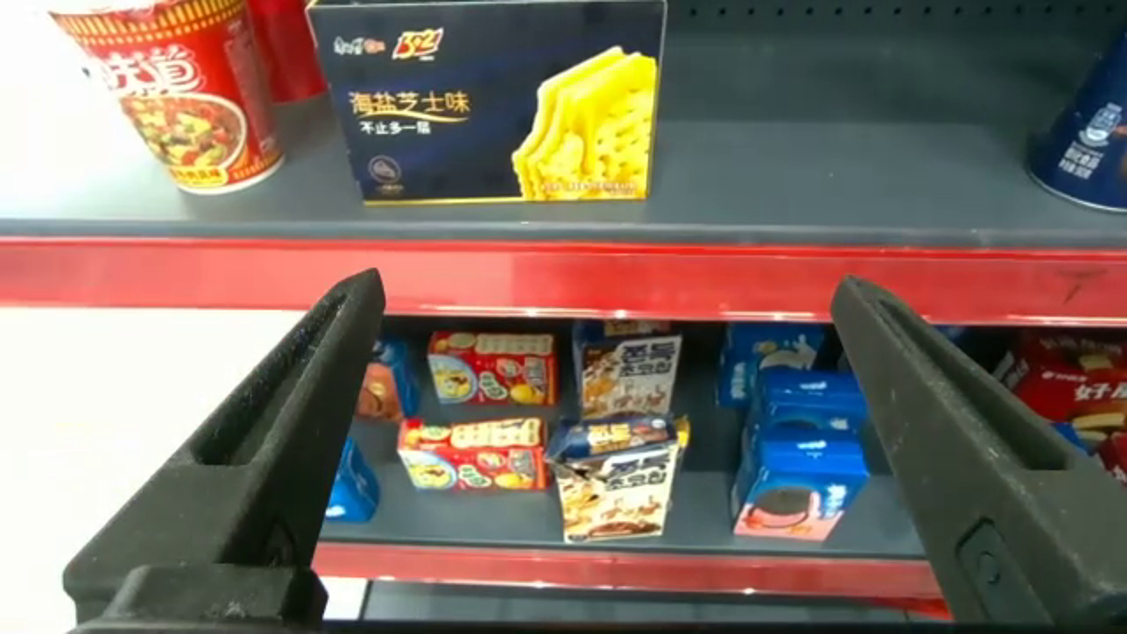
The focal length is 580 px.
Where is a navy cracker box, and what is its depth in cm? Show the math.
Location: (495, 94)
Endpoints: (333, 102), (655, 102)
Span in pixels = 655 - 333 = 322 px
Physical span ≈ 15.8 cm
Depth = focal length * physical span / span in pixels = 580 * 15.8 / 322 = 28.5 cm
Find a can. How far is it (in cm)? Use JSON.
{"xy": [169, 46], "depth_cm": 27.9}
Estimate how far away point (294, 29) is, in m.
0.386
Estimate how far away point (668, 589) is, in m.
0.610
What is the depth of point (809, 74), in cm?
43.2
